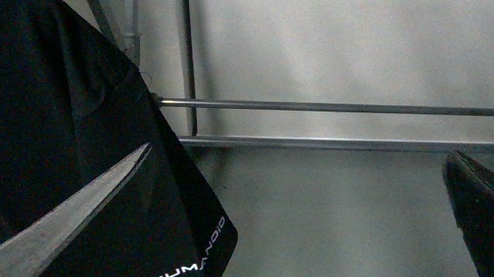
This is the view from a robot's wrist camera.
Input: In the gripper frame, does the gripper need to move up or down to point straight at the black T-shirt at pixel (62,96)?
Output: Down.
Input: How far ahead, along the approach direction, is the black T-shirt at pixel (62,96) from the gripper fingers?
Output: 0.162 meters.
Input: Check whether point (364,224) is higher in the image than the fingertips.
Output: No.
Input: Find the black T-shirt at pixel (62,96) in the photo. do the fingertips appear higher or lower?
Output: Lower.
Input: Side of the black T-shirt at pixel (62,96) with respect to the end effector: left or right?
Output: Left.
